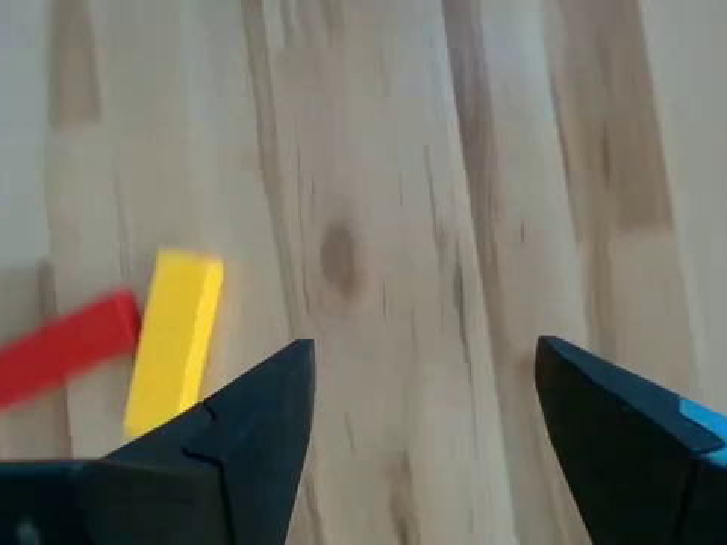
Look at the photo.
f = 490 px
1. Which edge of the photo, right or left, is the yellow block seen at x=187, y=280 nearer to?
left
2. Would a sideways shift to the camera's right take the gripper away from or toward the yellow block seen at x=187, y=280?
away from
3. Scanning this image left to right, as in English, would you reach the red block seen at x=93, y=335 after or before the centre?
before
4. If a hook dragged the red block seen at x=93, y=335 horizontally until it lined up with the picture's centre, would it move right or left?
right
